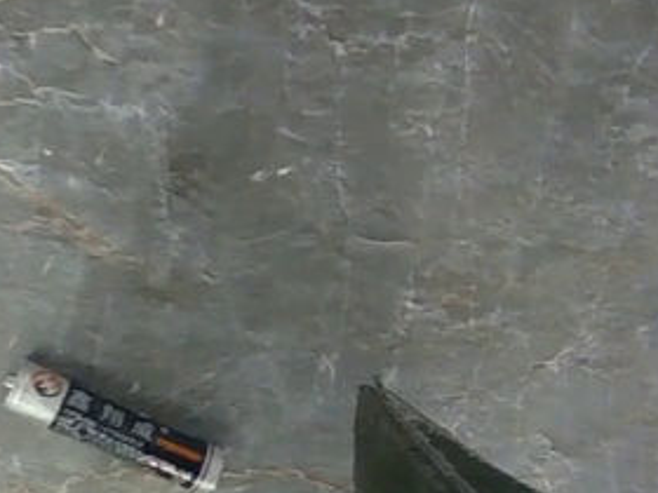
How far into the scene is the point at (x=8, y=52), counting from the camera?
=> about 17.1 cm
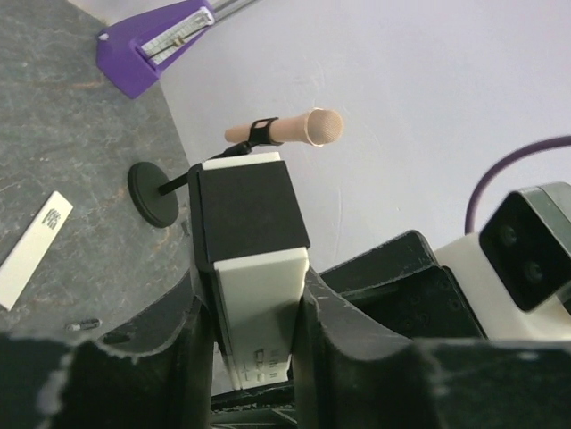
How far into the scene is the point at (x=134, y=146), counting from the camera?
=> about 63.4 cm
